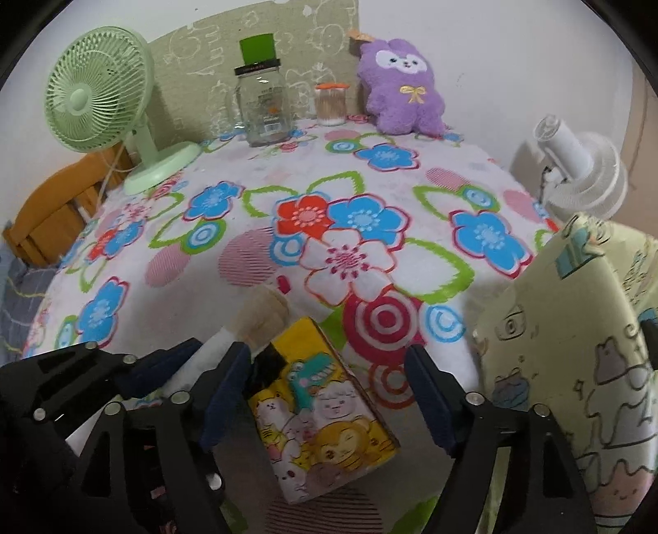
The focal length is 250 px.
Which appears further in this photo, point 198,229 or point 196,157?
point 196,157

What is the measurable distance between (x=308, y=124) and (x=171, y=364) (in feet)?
1.485

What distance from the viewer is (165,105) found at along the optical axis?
0.354 meters

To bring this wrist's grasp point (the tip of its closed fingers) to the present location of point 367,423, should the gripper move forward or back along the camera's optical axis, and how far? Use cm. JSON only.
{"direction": "back", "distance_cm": 4.6}

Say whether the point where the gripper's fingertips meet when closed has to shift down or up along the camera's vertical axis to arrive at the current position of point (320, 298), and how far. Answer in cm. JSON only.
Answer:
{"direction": "up", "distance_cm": 2.6}

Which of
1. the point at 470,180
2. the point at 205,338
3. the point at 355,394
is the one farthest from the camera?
the point at 470,180

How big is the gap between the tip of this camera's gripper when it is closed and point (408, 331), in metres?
0.049

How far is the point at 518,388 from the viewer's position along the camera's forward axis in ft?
0.247

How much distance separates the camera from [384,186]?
24.0 centimetres

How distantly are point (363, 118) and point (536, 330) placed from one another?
0.479 meters

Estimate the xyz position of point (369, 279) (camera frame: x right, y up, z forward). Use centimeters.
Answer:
(2.8, 0.1, 16.7)

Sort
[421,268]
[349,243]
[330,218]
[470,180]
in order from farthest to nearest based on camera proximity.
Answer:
[470,180]
[330,218]
[349,243]
[421,268]

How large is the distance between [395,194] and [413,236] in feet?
0.203

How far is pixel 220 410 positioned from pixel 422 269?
0.494ft

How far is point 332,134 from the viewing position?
35.3cm

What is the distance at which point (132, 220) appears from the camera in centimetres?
26.7

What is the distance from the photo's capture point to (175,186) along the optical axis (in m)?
0.305

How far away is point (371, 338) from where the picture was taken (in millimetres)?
142

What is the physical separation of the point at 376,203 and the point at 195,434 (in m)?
0.217

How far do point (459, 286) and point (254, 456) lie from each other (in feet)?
0.535

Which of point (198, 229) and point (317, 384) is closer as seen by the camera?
point (317, 384)

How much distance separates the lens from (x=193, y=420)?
67mm

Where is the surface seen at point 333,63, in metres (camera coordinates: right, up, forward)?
(0.013, 0.416, 0.350)

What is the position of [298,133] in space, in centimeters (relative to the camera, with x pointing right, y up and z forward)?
(-4.7, 25.0, 37.2)

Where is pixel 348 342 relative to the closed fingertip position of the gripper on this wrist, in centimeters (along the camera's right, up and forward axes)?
(1.1, 0.2, 1.2)

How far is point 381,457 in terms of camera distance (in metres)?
0.075

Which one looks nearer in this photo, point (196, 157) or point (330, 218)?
point (330, 218)
